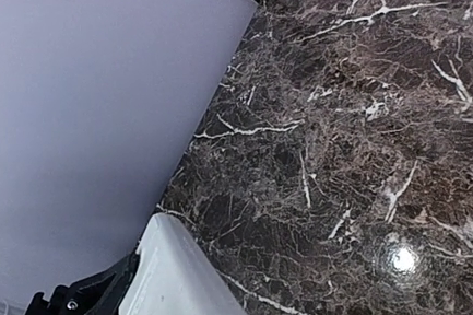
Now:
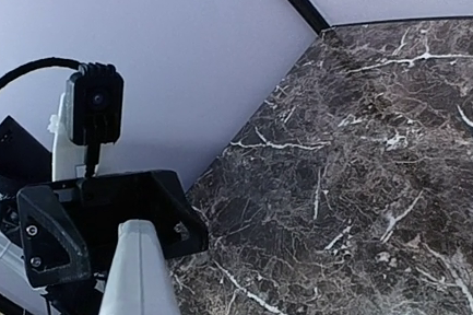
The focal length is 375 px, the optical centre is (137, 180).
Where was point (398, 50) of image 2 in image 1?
[351, 8]
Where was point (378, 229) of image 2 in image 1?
[380, 208]
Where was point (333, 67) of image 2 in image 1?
[285, 36]
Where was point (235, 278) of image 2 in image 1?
[241, 283]
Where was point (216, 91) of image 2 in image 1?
[168, 85]
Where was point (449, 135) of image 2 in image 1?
[431, 94]
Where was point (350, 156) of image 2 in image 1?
[329, 133]
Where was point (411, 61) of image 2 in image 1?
[369, 18]
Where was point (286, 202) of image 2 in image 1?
[274, 193]
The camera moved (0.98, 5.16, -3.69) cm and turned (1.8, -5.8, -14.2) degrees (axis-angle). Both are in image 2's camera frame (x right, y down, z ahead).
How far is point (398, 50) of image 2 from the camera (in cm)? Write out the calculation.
Match in image 1: (351, 8)
Lens distortion: too large to triangulate
Estimated depth ≈ 46.6 cm
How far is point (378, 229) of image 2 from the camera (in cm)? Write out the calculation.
Match in image 1: (380, 208)
Lens distortion: too large to triangulate
Estimated depth ≈ 33.7 cm
